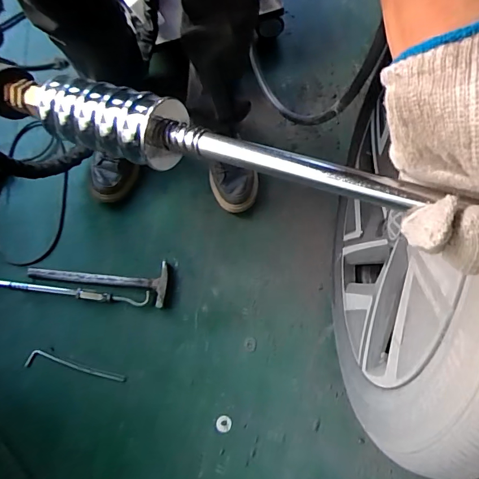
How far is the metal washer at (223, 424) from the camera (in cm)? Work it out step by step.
Opposite edges: (223, 415), (223, 433)
Physical span ≈ 3.6 cm
Apparent span = 433 - 415 = 18 px
Focal length ≈ 410 px
Distance = focal length × physical span / apparent span = 410 × 3.6 / 18 = 82.0 cm
